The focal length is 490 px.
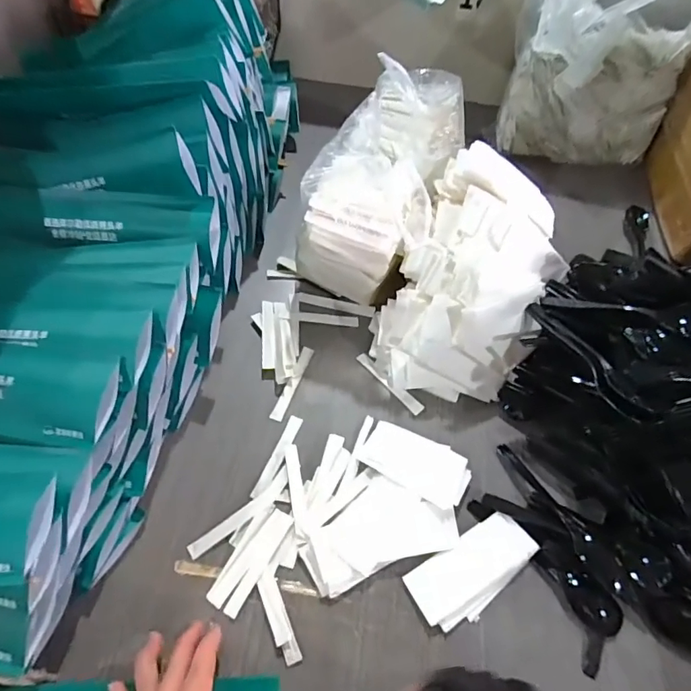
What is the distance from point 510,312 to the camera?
0.487m

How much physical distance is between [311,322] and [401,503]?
22.4cm

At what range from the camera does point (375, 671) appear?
388mm

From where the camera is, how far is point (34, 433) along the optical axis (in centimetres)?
39.6

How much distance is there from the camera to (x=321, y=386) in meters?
0.532

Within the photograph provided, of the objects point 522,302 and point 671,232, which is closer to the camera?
point 522,302

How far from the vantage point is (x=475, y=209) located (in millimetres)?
508

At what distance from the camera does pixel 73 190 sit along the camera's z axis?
50.0 centimetres

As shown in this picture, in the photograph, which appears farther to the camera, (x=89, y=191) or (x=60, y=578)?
(x=89, y=191)

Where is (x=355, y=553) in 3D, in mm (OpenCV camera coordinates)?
(9, 185, 432)

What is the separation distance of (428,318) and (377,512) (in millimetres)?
193

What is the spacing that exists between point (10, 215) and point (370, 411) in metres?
0.434

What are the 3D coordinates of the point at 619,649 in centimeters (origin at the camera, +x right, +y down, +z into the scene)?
(23.4, 25.9, 41.5)

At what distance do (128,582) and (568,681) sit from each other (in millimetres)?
378

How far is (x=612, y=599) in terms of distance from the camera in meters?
0.430

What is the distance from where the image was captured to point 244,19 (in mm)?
556

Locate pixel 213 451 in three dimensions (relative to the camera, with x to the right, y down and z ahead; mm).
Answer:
(-130, 104, 479)

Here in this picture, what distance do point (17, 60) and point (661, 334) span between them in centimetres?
78.1

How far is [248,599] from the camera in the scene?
0.413m

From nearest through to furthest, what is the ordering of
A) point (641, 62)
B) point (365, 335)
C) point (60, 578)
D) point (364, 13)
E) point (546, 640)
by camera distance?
1. point (60, 578)
2. point (546, 640)
3. point (365, 335)
4. point (641, 62)
5. point (364, 13)

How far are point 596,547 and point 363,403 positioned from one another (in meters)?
0.251

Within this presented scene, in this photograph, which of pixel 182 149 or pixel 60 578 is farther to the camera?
pixel 182 149

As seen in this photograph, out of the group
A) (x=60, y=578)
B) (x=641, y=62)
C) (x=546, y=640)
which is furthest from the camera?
(x=641, y=62)
